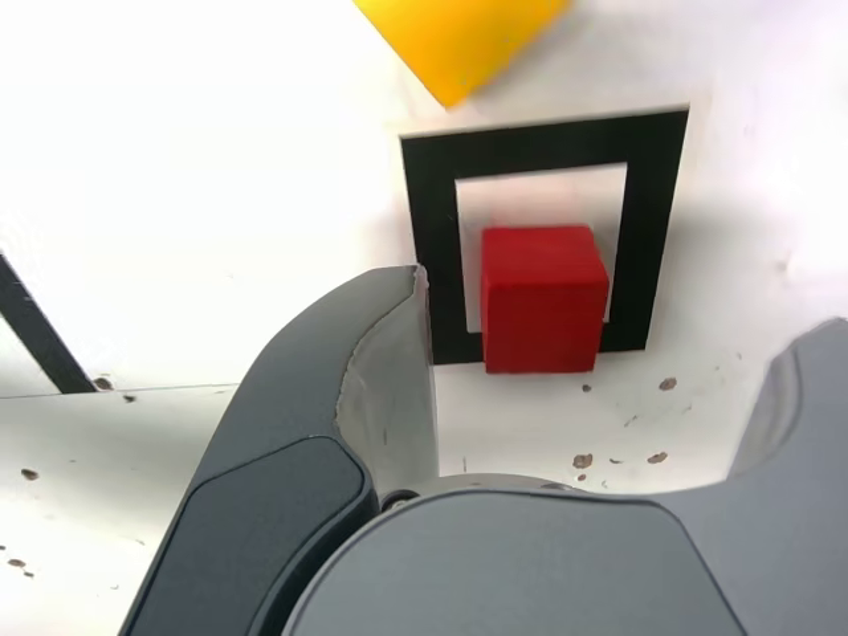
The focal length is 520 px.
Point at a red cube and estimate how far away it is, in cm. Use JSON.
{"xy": [546, 281], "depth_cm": 16.5}
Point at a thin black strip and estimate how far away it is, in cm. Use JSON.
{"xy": [19, 308], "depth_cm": 22.7}
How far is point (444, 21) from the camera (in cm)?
12.3
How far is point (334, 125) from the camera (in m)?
0.177
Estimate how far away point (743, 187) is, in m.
0.186
